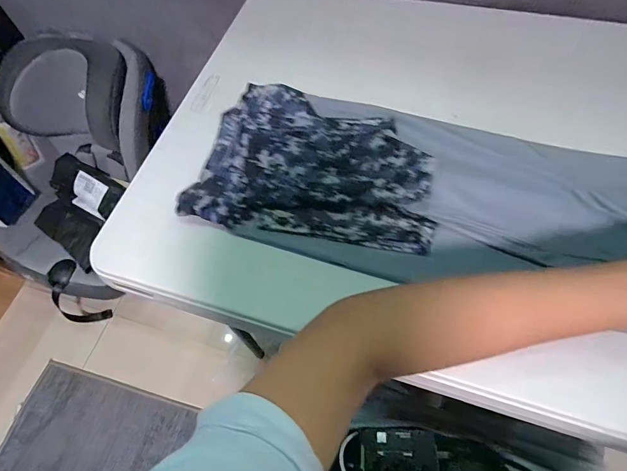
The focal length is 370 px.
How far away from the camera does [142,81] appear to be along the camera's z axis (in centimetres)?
87.8

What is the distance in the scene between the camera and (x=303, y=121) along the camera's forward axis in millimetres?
490

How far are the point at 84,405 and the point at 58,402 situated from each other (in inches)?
3.16

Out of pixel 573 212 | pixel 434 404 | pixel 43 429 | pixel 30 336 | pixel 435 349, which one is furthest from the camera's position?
pixel 30 336

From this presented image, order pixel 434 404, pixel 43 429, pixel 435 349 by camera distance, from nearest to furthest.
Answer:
1. pixel 435 349
2. pixel 434 404
3. pixel 43 429

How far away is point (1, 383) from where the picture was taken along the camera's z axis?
1108 millimetres

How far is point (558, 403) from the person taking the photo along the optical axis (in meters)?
0.42

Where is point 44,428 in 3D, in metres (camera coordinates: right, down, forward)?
(-0.729, 0.520, 0.996)

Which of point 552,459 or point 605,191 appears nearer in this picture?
point 605,191

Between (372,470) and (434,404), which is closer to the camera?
(372,470)

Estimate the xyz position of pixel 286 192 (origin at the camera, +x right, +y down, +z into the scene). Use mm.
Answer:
(-32, -51, 438)

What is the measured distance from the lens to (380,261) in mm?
419

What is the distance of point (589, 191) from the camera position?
0.42 meters

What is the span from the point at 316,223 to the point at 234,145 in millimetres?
156

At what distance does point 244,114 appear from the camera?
0.50 metres

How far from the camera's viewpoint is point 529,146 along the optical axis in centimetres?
46.6

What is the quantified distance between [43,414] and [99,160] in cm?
72.9

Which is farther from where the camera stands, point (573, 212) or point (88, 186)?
point (88, 186)

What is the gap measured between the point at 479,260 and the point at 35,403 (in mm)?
1228

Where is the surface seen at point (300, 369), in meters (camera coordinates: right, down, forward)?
(-0.009, 0.090, 0.253)

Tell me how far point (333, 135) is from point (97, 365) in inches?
42.13

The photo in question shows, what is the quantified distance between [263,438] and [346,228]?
266 mm

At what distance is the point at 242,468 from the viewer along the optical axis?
19.0 cm
